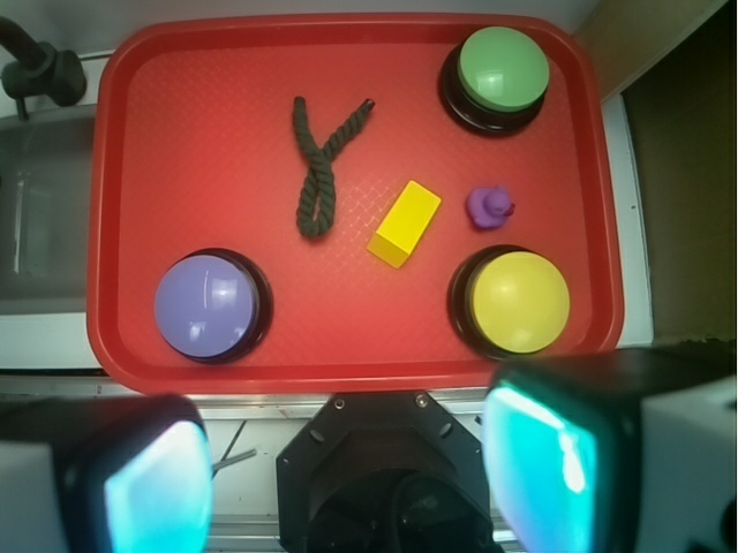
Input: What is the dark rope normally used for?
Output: Rope is normally used for tying or securing things.
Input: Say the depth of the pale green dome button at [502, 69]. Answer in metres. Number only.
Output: 0.289
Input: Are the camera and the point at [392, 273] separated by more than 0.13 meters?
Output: Yes
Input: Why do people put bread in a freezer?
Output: Freezing bread keeps it from going stale or mouldy for longer.
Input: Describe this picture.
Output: A red tray seen from above holds three dome buttons, a piece of dark rope, a yellow block and a small purple rubber duck, with parts of a gripper at the bottom edge.
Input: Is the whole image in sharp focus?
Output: No, the tray and its items are fairly clear, but the glowing gripper parts in the foreground are blurry.
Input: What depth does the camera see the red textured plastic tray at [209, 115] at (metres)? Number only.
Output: 0.316
